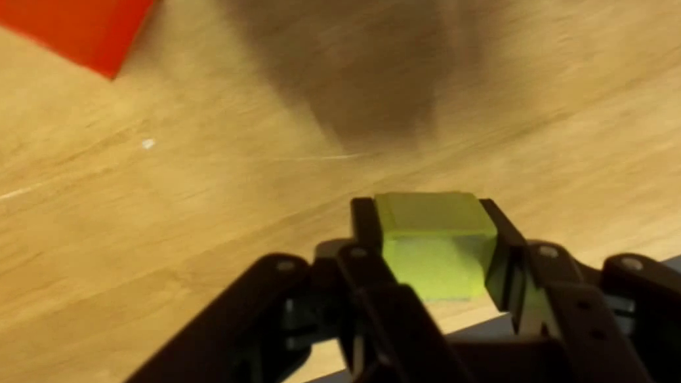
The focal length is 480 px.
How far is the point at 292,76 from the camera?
193mm

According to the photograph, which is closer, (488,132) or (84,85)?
(84,85)

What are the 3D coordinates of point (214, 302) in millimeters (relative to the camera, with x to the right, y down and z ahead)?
(-27, 24, 104)

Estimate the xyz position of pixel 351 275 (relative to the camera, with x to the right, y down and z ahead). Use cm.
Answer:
(0.3, 2.0, 11.4)

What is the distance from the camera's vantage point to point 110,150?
20.5 cm

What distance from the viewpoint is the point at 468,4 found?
7.18 inches

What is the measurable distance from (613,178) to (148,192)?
23.3 cm

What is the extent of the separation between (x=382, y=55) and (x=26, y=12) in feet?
0.39

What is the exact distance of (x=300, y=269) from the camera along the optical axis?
11.7cm

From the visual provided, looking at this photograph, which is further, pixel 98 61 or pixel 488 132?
pixel 488 132

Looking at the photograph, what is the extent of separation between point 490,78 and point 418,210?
3.27 inches

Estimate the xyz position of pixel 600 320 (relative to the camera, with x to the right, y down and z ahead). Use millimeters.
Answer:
(50, 25, 92)

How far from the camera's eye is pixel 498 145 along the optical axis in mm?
228

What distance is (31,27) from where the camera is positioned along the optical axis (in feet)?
0.43

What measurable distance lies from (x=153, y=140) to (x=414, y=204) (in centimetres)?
11.6

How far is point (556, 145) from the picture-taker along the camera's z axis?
0.23 m

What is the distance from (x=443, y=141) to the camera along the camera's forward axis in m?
0.22

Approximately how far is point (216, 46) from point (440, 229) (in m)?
0.11

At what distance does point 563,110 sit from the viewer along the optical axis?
219 mm

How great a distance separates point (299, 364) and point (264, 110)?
0.11 m

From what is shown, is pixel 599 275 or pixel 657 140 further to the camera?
pixel 657 140

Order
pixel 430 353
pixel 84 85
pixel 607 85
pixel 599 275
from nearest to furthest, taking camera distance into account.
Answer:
pixel 430 353, pixel 599 275, pixel 84 85, pixel 607 85

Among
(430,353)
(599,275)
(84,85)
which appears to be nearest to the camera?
(430,353)
